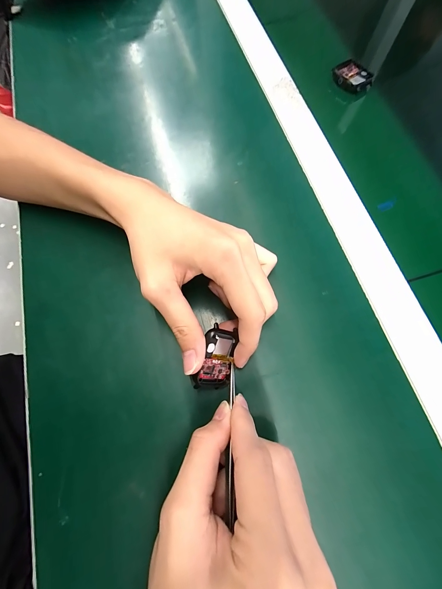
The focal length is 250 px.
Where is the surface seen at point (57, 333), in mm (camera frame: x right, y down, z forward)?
(-143, 34, 219)

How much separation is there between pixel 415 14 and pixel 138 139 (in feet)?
3.578

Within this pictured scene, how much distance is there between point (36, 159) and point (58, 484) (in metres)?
0.253

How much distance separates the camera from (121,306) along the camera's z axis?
223mm

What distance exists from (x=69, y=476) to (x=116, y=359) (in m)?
0.087

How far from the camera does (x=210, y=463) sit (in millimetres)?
148

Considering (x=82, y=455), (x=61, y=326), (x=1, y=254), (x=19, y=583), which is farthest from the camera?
(x=1, y=254)

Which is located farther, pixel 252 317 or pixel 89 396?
pixel 89 396

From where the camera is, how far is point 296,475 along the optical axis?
14.2 centimetres

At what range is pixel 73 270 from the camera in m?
0.237

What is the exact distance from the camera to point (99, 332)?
215 millimetres

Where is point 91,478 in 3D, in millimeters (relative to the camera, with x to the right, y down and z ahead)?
(-94, 134, 183)

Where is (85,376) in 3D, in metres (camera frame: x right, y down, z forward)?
(-0.110, 0.067, 0.204)

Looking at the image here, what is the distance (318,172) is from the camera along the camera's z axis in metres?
0.301

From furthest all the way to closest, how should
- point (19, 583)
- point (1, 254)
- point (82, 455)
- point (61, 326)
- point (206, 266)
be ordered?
point (1, 254), point (19, 583), point (61, 326), point (82, 455), point (206, 266)

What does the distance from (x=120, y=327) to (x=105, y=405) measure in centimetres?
6.2

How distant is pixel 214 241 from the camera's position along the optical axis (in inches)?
6.46

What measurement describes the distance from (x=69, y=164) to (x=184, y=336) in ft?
0.557

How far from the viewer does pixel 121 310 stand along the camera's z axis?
22.2cm

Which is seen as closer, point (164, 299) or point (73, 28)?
point (164, 299)

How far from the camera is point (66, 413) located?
19.5 cm

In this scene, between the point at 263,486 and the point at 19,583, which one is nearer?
the point at 263,486

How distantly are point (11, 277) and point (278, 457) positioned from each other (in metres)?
1.297
